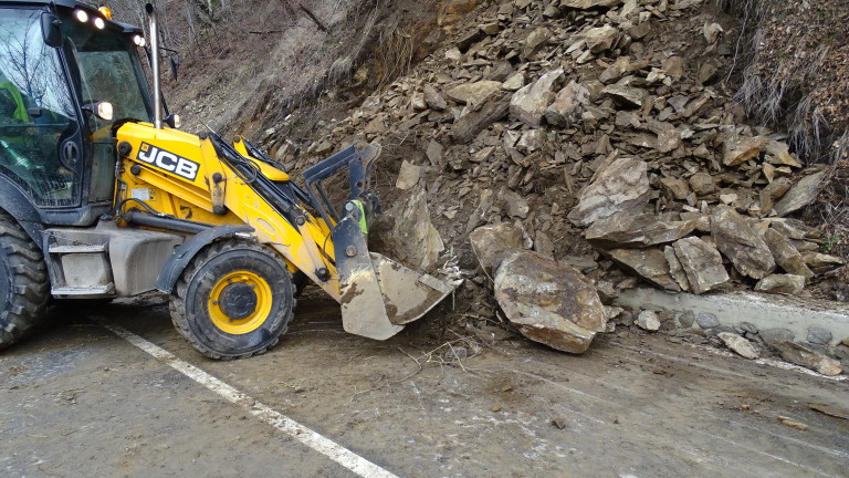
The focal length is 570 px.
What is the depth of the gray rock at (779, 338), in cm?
450.4
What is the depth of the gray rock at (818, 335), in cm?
438.3
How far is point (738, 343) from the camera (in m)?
4.51
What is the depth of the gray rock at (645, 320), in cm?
491.8
